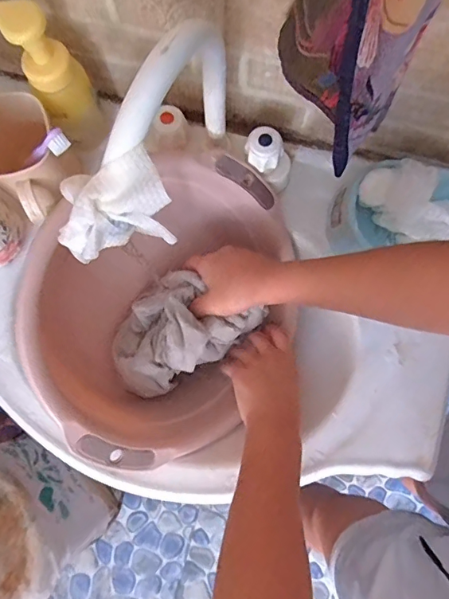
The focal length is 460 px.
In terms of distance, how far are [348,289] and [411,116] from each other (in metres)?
0.207

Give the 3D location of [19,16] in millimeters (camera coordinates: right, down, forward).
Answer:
(-169, -234, 378)

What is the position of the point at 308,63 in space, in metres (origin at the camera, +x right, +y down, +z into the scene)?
(0.065, -0.184, 0.357)

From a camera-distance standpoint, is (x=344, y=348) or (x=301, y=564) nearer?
(x=301, y=564)

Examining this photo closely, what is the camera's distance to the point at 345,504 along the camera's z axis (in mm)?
790

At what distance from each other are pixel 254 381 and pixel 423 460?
0.199 m

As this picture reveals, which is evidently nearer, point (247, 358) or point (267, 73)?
point (267, 73)

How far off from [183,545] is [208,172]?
1.038 meters

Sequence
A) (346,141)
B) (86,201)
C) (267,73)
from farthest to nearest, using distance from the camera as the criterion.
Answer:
(267,73)
(346,141)
(86,201)

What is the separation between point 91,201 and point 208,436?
310mm

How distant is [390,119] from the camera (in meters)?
0.468

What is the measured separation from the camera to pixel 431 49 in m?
0.371

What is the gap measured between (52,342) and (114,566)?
0.894 m

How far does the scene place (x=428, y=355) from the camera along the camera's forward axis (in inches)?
19.61

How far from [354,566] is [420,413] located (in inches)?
8.33

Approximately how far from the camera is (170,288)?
519 mm

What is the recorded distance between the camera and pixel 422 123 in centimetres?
45.8

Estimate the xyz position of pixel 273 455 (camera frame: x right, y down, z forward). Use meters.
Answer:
(0.044, 0.140, 0.412)

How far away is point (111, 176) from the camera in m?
0.277

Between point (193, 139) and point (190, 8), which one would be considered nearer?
point (190, 8)

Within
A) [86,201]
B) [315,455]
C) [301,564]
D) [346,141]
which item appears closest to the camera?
[86,201]

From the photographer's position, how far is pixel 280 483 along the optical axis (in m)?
0.392

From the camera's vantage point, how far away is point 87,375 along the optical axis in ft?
1.737
